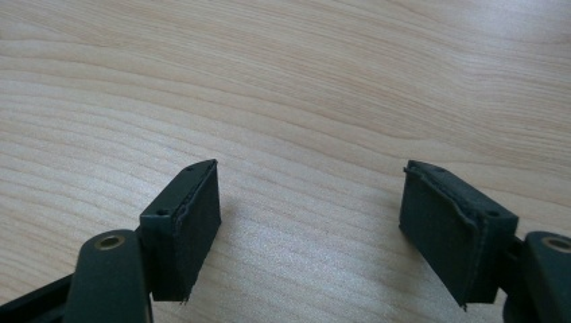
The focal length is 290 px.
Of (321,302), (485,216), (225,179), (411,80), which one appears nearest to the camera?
(485,216)

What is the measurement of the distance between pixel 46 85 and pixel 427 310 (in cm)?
18.7

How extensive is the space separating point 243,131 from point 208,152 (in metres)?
0.017

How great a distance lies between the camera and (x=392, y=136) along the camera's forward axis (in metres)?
0.124

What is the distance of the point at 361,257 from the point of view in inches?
3.94

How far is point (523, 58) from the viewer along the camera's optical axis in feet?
0.481

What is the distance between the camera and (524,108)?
5.15 inches

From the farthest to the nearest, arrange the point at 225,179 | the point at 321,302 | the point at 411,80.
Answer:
the point at 411,80, the point at 225,179, the point at 321,302

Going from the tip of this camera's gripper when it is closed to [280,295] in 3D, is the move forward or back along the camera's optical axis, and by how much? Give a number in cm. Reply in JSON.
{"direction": "back", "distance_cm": 1.8}

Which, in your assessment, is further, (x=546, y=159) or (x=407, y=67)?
(x=407, y=67)

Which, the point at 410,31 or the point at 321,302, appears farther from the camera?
the point at 410,31

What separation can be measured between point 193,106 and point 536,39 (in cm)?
18.0

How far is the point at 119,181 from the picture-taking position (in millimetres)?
114

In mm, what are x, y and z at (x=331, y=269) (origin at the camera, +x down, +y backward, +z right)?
(37, -98, 16)

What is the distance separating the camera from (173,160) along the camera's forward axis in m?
0.119

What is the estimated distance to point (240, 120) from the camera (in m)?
0.129

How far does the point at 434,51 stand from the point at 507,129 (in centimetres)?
5.3

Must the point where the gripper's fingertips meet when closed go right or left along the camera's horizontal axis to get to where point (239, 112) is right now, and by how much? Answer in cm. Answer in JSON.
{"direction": "left", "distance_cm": 2.9}

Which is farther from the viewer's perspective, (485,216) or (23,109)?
(23,109)

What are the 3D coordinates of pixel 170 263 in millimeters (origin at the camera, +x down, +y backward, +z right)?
(23, -65, -26)

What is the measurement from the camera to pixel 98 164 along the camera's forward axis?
118 mm

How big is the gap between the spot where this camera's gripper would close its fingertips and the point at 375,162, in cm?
2.9

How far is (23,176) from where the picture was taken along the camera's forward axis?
0.379ft

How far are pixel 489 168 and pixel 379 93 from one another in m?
0.055

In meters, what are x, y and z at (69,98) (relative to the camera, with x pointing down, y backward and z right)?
(-0.029, -0.135, -0.101)

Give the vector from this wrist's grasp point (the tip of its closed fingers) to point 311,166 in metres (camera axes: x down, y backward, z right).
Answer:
(-0.005, -0.005, 0.002)
